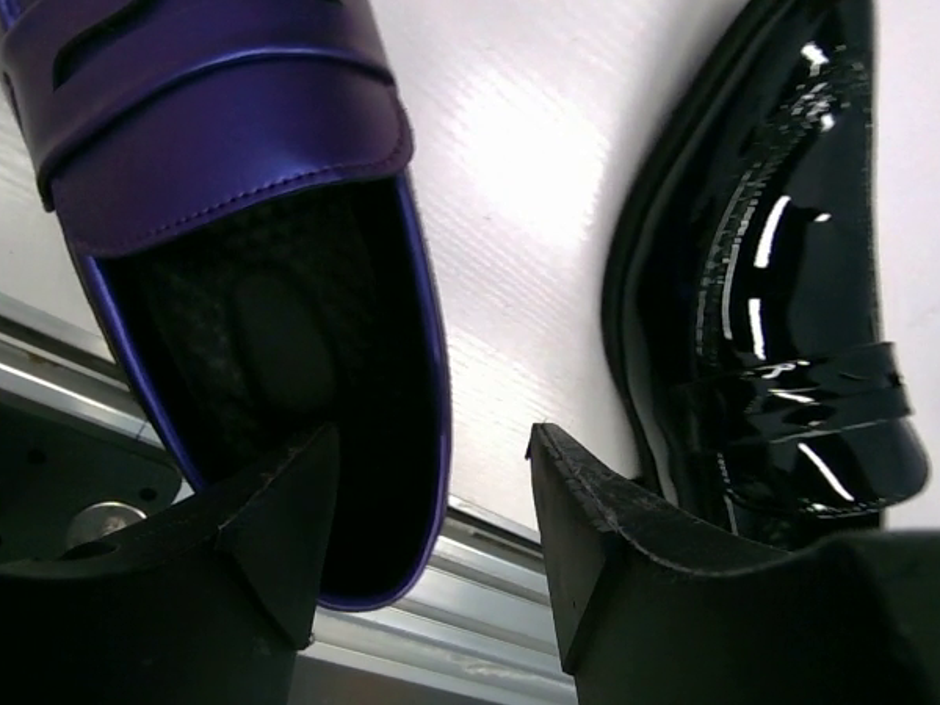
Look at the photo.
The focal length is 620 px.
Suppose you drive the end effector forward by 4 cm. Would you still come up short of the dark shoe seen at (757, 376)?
yep
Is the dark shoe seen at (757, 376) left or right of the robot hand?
right
